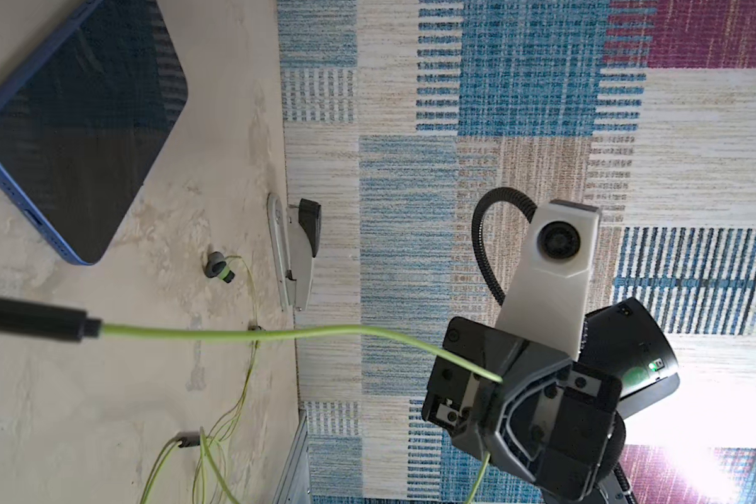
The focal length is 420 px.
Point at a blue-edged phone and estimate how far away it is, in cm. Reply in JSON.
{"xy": [68, 132], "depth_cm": 18.3}
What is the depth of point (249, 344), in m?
0.431
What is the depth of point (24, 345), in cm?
16.8
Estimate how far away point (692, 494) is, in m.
0.733
